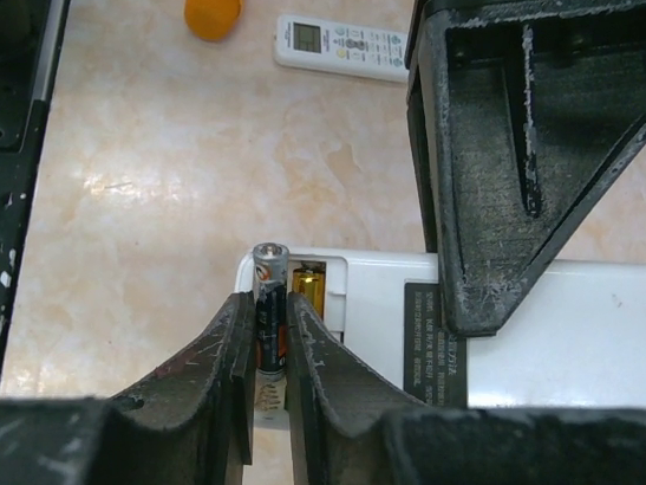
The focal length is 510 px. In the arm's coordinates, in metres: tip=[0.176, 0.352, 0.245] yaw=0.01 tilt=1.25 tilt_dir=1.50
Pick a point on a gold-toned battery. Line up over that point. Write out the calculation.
Gold-toned battery: pixel (308, 280)
Going straight down, the gripper lands at: (268, 306)
Error right in the image ≈ 0.010 m
Error up in the image ≈ 0.007 m
Image right, in the arm's axes = (cos(yaw), sin(yaw)) = (cos(0.01), sin(0.01)) = (1.000, 0.010)
Image up, in the arm's axes = (-sin(yaw), cos(yaw)) = (-0.010, 1.000)
Move = error right × image right + error up × image up = 0.010 × (1.000, 0.010) + 0.007 × (-0.010, 1.000) = (0.010, 0.007) m
New position = tip + move = (0.176, 0.352) + (0.010, 0.007) = (0.186, 0.359) m
Length of the move = √(0.010² + 0.007²) = 0.012 m
Lined up already (within 0.02 m)? 0.012 < 0.02, so yes
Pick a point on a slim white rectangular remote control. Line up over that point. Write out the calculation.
Slim white rectangular remote control: pixel (318, 44)
Going straight down, the gripper lands at: (268, 306)
Error right in the image ≈ 0.086 m
Error up in the image ≈ 0.290 m
Image right, in the arm's axes = (cos(yaw), sin(yaw)) = (cos(0.01), sin(0.01)) = (1.000, 0.010)
Image up, in the arm's axes = (-sin(yaw), cos(yaw)) = (-0.010, 1.000)
Move = error right × image right + error up × image up = 0.086 × (1.000, 0.010) + 0.290 × (-0.010, 1.000) = (0.083, 0.291) m
New position = tip + move = (0.176, 0.352) + (0.083, 0.291) = (0.259, 0.643) m
Length of the move = √(0.083² + 0.291²) = 0.303 m
Lined up already (within 0.02 m)? 0.303 ≥ 0.02, so no
